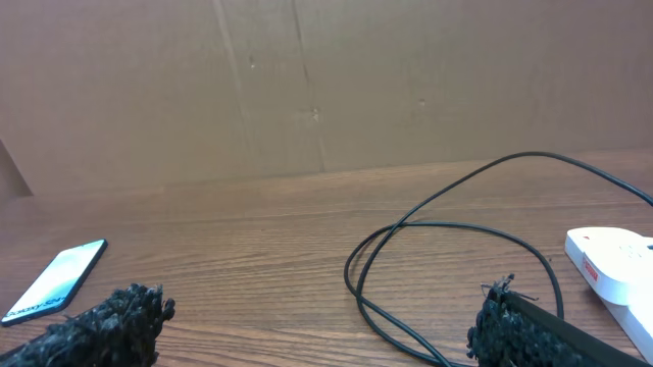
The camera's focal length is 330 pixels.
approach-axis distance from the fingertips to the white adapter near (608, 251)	0.162 m
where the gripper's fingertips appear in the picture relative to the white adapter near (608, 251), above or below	below
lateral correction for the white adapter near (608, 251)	right
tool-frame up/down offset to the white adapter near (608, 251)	down by 0.100 m
